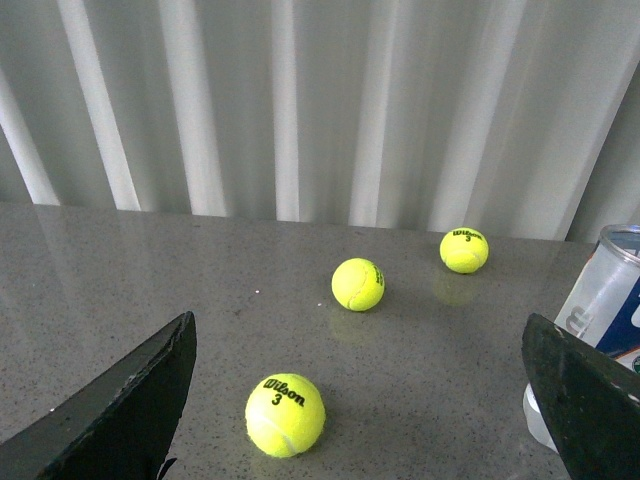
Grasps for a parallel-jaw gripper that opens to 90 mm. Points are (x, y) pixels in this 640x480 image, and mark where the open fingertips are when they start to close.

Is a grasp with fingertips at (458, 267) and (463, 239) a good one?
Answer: Yes

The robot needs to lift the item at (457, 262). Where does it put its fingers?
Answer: [[437, 248], [490, 255]]

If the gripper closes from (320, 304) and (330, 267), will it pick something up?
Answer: No

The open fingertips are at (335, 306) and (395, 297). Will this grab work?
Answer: No

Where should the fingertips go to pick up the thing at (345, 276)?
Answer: [[328, 292], [386, 283]]

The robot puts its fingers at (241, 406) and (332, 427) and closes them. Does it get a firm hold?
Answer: Yes

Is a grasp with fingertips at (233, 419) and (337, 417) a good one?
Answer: Yes

